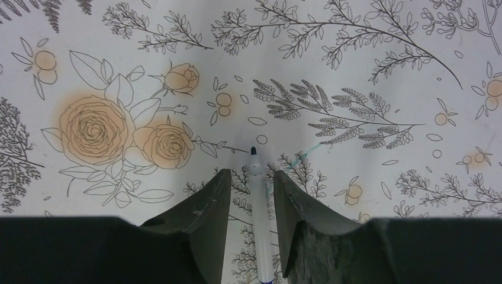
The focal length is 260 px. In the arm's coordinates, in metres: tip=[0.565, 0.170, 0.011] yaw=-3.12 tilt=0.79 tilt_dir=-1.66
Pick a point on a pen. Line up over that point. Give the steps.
Pen: pixel (257, 181)
Where the gripper would land: (251, 175)
Gap right in the image ≈ 0.003 m
Gap up in the image ≈ -0.004 m
Image right, in the arm's axes = (cos(yaw), sin(yaw)) = (cos(-3.12), sin(-3.12)) = (-1.000, -0.022)
Image up, in the arm's axes = (-sin(yaw), cos(yaw)) = (0.022, -1.000)
Move = gap right × image right + gap up × image up = 0.003 × (-1.000, -0.022) + (-0.004) × (0.022, -1.000) = (-0.003, 0.004) m
New position = tip + move = (0.565, 0.170) + (-0.003, 0.004) = (0.562, 0.174) m
Distance to move = √((-0.003)² + 0.004²) = 0.005 m
Lined up before moving (within 0.02 m)? 0.005 < 0.02, so yes
